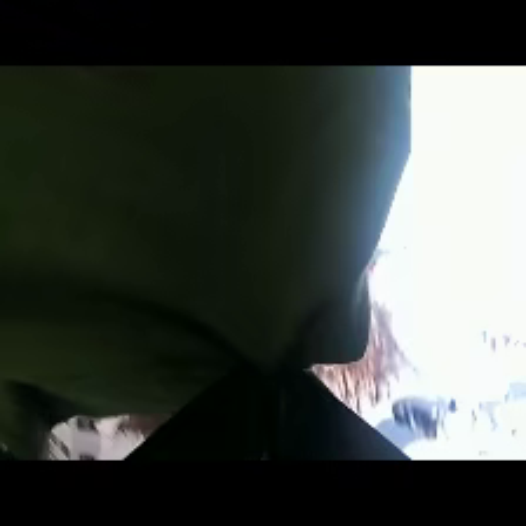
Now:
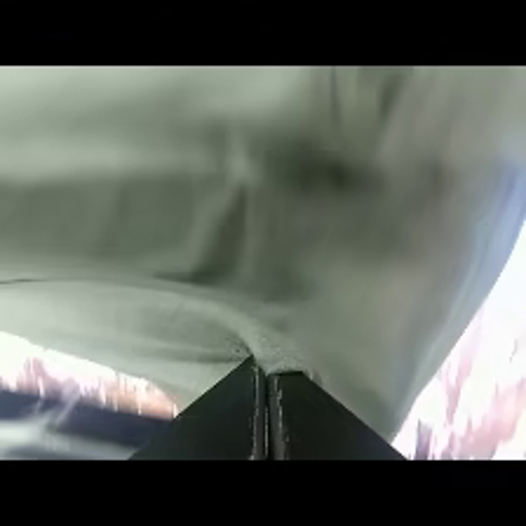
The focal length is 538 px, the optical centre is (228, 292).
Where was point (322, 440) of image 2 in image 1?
on the gripper
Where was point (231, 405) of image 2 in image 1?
on the gripper
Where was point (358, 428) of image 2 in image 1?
on the gripper
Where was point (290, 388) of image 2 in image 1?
on the gripper
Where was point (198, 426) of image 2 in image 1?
on the gripper
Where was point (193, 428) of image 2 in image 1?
on the gripper
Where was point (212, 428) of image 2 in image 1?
on the gripper
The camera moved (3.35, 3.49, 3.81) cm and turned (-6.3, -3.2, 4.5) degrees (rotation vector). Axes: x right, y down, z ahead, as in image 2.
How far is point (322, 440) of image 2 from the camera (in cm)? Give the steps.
Match in image 1: it moves with the camera, so can't triangulate
Depth by eye ≈ 10.9 cm
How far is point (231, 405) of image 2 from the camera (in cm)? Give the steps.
Match in image 1: it moves with the camera, so can't triangulate
Depth by eye ≈ 12.5 cm
